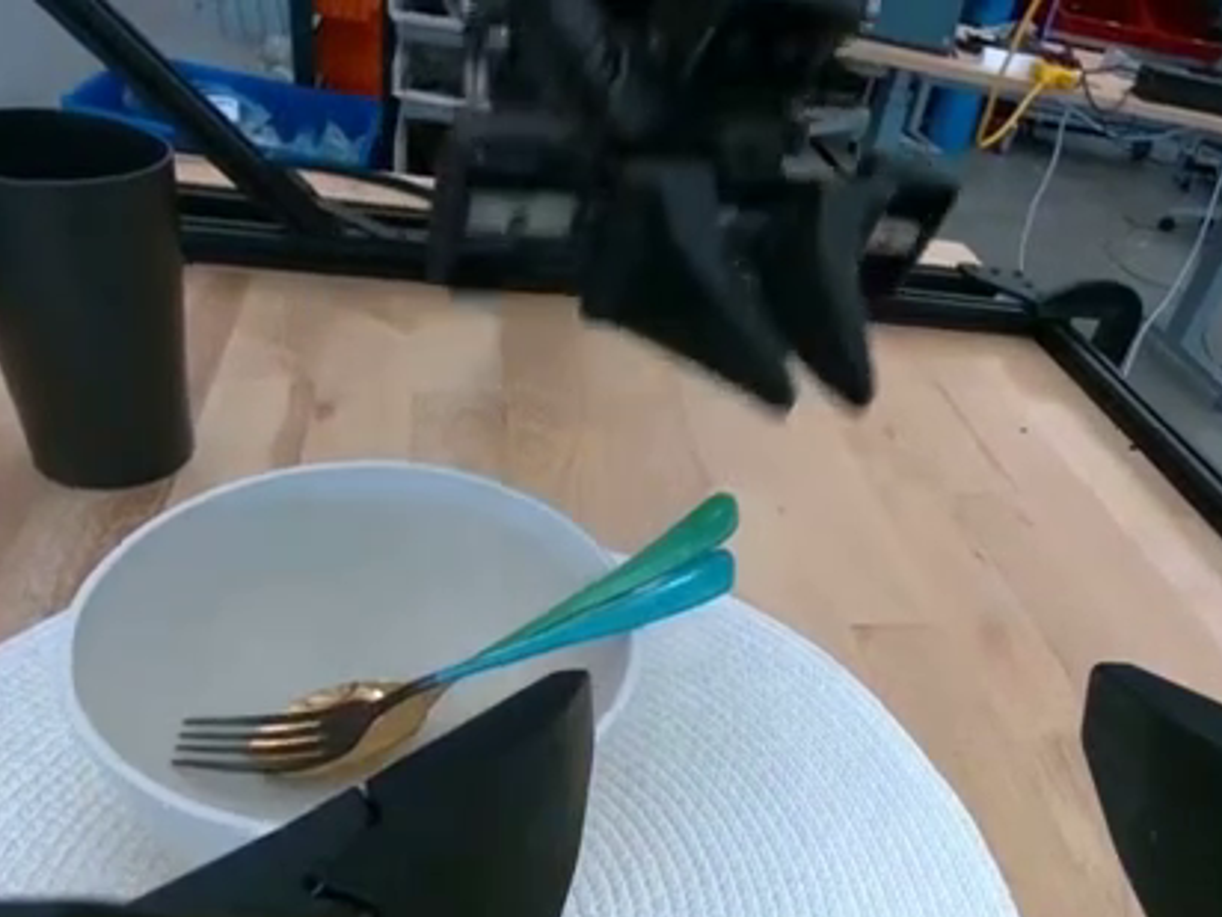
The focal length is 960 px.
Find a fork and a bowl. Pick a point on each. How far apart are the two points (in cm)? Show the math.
Fork: pixel (306, 740), depth ≈ 29.2 cm
Bowl: pixel (333, 574), depth ≈ 32.1 cm
Offset in the image plane ≈ 5.0 cm
Depth offset = 32.1 − 29.2 = 2.9 cm
Straight-line distance = √(offset in the image plane² + depth offset²) = √(5.0² + 2.9²) = 5.8 cm
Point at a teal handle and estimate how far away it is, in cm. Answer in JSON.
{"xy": [695, 583], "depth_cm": 28.3}
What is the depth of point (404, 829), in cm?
6.7
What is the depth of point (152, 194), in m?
0.340
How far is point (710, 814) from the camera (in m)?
0.323
